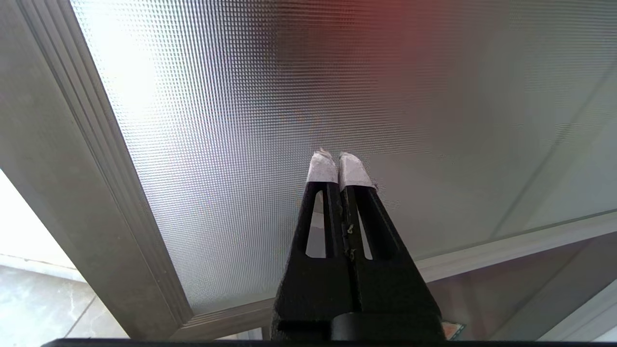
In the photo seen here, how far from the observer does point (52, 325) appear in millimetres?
1077

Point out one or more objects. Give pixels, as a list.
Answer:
- door (289, 97)

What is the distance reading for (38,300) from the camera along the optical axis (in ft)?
3.711

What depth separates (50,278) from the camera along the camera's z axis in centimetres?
119.1

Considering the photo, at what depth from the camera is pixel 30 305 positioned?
111.9 centimetres

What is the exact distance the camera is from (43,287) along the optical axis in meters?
1.166
